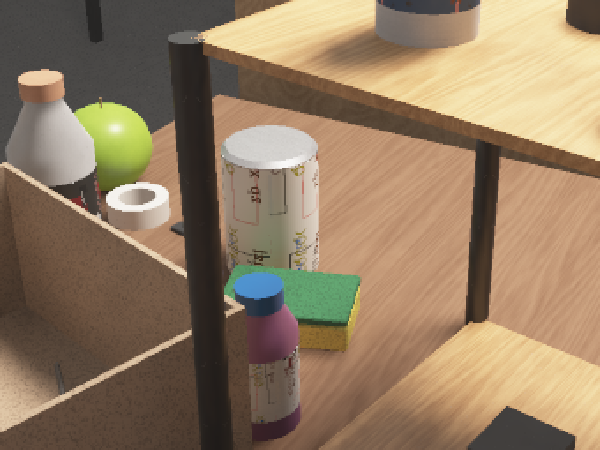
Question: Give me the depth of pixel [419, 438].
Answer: approx. 67.1 cm

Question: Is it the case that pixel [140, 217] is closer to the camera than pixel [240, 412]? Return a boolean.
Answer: false

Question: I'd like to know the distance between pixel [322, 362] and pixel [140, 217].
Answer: approx. 24.6 cm

